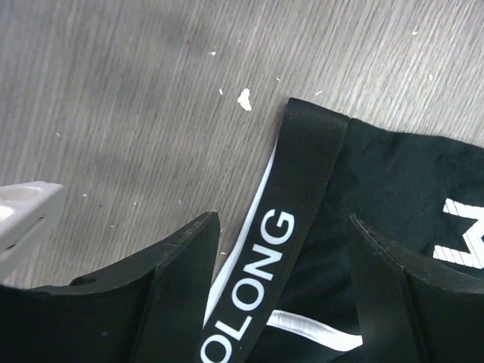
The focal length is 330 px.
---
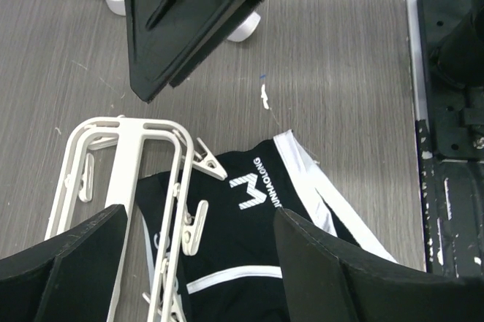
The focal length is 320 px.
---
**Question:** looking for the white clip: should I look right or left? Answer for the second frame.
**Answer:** left

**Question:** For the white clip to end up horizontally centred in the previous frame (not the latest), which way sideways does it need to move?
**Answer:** right

